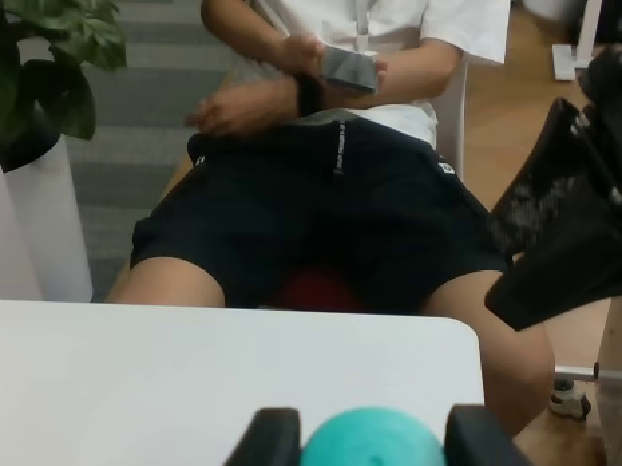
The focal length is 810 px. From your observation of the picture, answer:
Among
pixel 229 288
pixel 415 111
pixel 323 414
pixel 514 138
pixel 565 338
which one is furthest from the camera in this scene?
pixel 514 138

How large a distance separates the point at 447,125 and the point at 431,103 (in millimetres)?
66

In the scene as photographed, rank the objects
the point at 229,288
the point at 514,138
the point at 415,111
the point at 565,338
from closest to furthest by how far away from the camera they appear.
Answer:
the point at 229,288, the point at 415,111, the point at 565,338, the point at 514,138

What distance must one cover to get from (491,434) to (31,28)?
5.290 ft

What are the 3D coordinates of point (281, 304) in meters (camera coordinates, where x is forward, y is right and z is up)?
(1.129, -0.041, -0.100)

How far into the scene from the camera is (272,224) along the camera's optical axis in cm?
113.2

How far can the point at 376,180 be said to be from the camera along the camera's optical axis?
3.909ft

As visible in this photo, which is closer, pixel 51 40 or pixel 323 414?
pixel 323 414

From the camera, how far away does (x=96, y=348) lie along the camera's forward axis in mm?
675

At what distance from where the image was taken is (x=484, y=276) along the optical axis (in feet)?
3.331

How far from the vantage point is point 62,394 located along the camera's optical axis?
631mm

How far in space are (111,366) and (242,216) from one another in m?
0.484

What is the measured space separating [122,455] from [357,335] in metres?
0.209

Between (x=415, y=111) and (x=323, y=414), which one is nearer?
(x=323, y=414)

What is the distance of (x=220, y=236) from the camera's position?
1.077m

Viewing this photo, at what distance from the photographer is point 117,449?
581mm

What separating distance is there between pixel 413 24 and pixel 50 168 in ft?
2.742

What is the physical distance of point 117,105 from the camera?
112.82 inches

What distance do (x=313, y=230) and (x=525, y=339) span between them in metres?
0.362

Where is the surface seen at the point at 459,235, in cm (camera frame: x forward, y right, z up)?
(108.0, 19.9, -0.3)

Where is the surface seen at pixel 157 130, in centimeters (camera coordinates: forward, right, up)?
(269.2, -49.8, 33.1)

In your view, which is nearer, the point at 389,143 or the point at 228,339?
the point at 228,339

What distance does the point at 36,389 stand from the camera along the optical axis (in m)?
0.638
